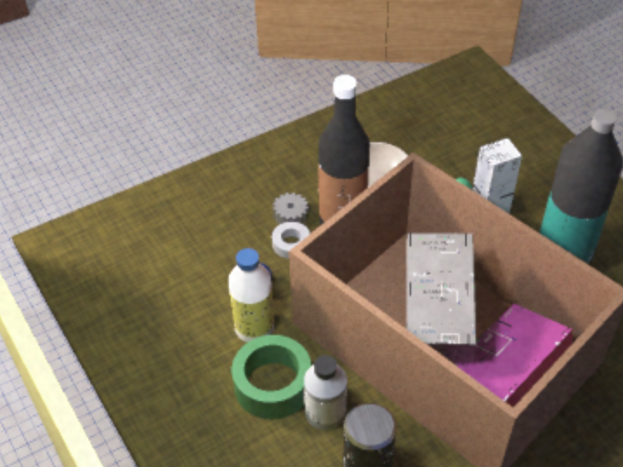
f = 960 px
How far is the surface at column 429, row 264 from where the picture was taken, in metres? Format: JSON
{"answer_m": 1.31}
Could you estimate how far the bottle at column 250, row 297 is from the camera, in metres? Format: JSON
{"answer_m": 1.33}
Estimate depth: the surface at column 542, row 127. In metres, please. Format: JSON
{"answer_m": 1.70}
Work out how far the surface at column 561, row 372 is from the camera's viewpoint. In metres, please. Format: JSON
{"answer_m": 1.19}
Is the surface at column 603, row 295 at less than 3m from the camera? Format: JSON
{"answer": true}
Of the surface at column 455, row 138 and the surface at column 373, row 382, which lies nearer to the camera? Format: JSON
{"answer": "surface at column 373, row 382"}
From this vantage point, how far off is the surface at column 424, row 231, in metres? Format: JSON
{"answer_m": 1.50}
